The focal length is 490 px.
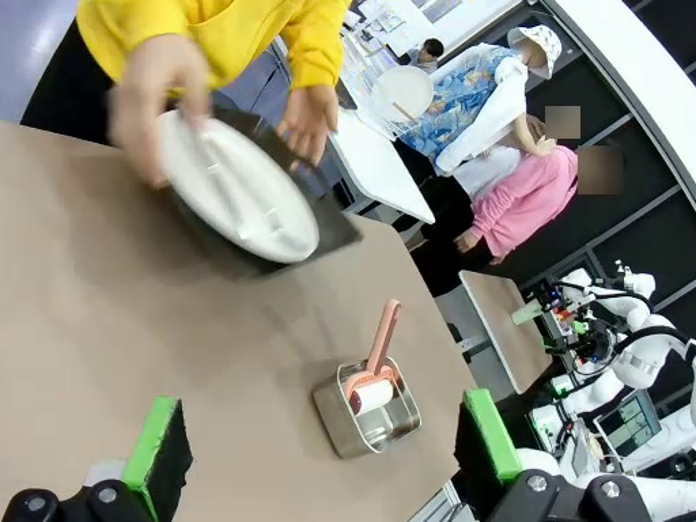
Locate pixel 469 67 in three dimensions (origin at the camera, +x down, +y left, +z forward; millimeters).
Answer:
(-868, -555, 2066)

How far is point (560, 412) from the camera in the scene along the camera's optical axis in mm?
1935

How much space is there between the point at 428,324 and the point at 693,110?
11.919ft

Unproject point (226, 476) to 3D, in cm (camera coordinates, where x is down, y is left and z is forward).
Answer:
(21.7, 12.0, 45.4)

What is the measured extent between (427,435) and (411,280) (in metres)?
0.446

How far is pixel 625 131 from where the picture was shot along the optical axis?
11.821 feet

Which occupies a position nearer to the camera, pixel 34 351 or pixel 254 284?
pixel 34 351

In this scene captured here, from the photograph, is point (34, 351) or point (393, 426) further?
point (393, 426)

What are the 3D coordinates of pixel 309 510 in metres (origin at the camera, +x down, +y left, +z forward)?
(0.285, 0.041, 0.514)

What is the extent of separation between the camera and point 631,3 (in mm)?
3393

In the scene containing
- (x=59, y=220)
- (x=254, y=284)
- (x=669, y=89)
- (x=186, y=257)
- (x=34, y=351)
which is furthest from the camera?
(x=669, y=89)

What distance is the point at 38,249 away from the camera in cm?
41.2

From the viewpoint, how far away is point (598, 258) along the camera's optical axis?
377.7cm

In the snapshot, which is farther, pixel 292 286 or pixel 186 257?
pixel 292 286

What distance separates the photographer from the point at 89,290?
441mm

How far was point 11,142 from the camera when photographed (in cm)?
44.0

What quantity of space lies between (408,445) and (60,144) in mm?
673

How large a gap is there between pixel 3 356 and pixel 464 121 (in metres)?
2.034

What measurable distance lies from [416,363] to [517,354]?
1400 mm

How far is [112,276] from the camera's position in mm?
474

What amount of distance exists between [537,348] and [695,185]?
84.63 inches

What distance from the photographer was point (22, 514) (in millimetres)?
79

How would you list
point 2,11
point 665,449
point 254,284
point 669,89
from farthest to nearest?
1. point 669,89
2. point 665,449
3. point 2,11
4. point 254,284
